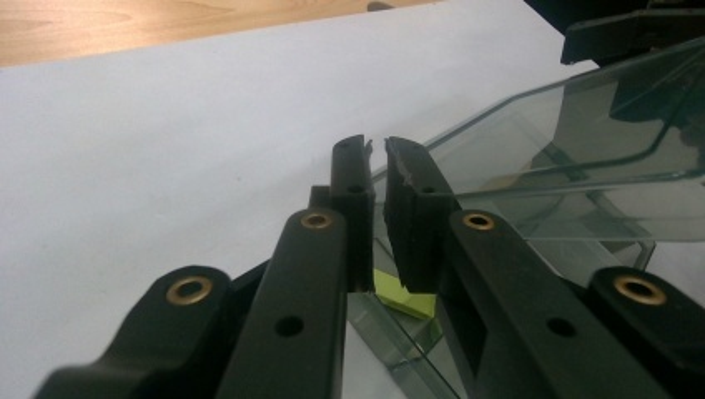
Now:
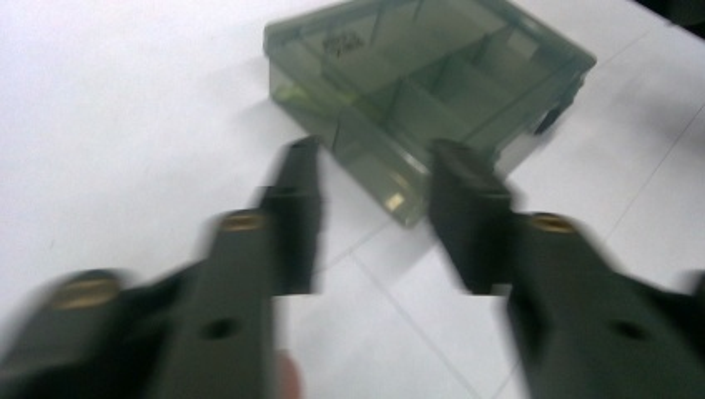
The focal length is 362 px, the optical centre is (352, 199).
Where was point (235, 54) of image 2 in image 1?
[267, 205]
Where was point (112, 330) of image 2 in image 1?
on the gripper
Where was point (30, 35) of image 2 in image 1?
[4, 187]
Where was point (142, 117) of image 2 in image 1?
hidden
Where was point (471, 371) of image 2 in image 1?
out of view
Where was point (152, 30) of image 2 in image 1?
[165, 170]
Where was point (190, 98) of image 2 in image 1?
hidden
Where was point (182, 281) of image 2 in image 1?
on the gripper
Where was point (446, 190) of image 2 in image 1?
on the gripper
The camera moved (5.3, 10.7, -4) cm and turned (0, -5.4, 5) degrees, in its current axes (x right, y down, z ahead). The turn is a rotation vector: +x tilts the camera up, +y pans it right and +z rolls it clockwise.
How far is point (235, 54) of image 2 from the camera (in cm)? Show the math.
Same point in image 1: (267, 205)
Lens distortion: small
Without the rotation = (267, 205) rotated by (0, 5.4, -5) degrees = (303, 211)
Parallax in y = 211 − 54 = 157 px
Pixels from centre = 211 − 199 = 12 px
Depth = (focal length × move down − pixels from centre × move ahead) / parallax = (362 × 10.7 − 12 × (-4)) / 157 = (3873.4 − (-48)) / 157 = 3921.4 / 157 = 25.0 cm
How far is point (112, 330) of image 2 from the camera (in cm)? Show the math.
Same point in image 1: it moves with the camera, so can't triangulate
Estimated depth ≈ 5.7 cm
